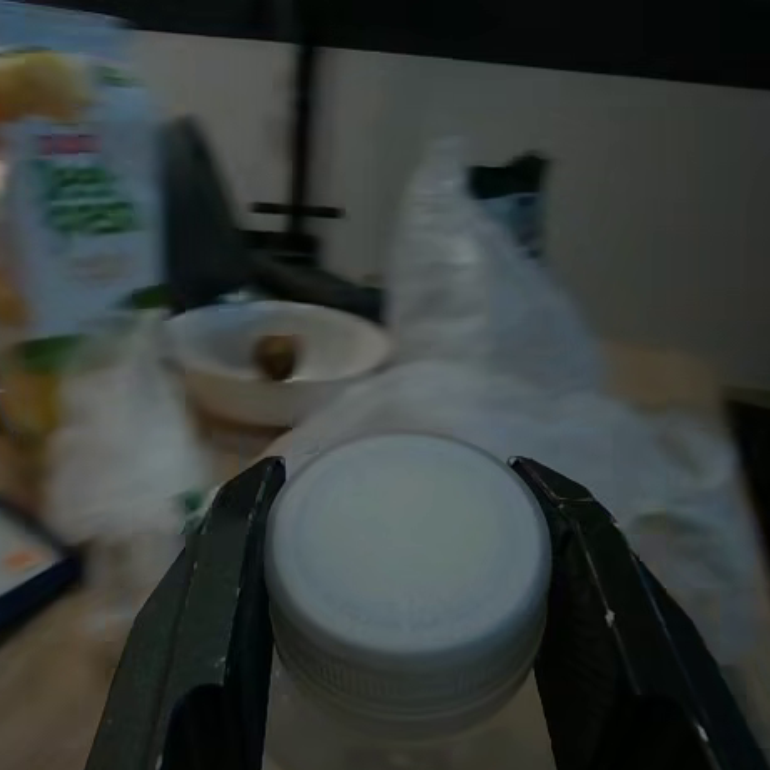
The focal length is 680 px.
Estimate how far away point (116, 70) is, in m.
0.34
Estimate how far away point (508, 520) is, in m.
0.09
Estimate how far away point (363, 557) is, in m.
0.08
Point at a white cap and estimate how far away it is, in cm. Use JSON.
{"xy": [408, 562], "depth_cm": 8.1}
